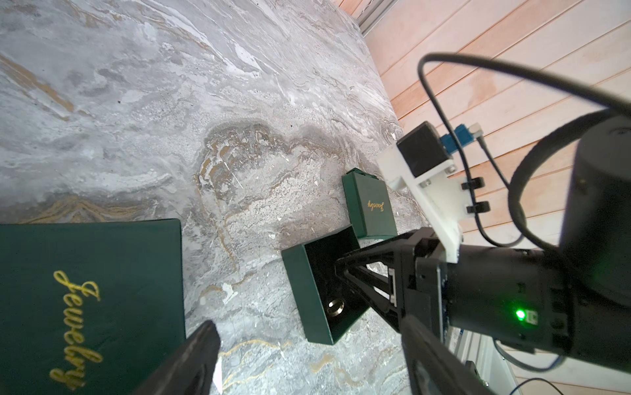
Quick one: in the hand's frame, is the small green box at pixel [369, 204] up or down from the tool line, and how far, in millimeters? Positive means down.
51
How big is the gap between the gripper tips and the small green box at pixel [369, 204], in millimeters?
224
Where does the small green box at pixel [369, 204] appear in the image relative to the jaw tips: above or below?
above
